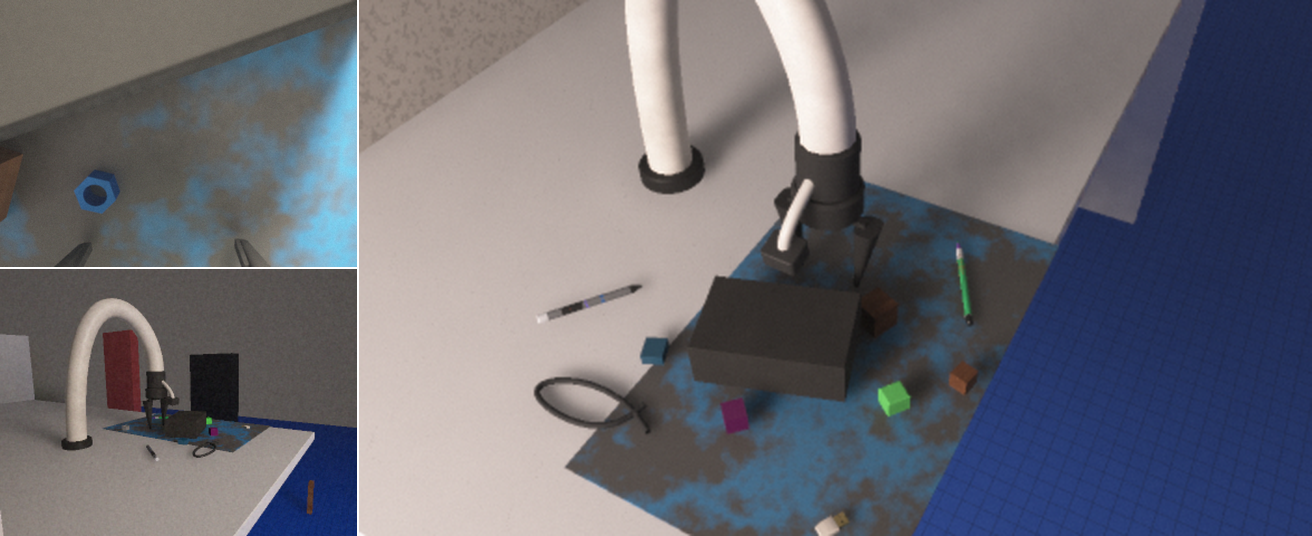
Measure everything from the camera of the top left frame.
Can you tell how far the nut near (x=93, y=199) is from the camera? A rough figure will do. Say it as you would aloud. ten centimetres
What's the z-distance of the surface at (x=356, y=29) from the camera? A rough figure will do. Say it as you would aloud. nine centimetres
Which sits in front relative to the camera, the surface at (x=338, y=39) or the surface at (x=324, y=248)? the surface at (x=338, y=39)
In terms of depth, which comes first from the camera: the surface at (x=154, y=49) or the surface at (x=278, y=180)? the surface at (x=154, y=49)
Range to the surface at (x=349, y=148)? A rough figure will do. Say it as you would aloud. ten centimetres
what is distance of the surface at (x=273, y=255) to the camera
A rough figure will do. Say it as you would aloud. eleven centimetres
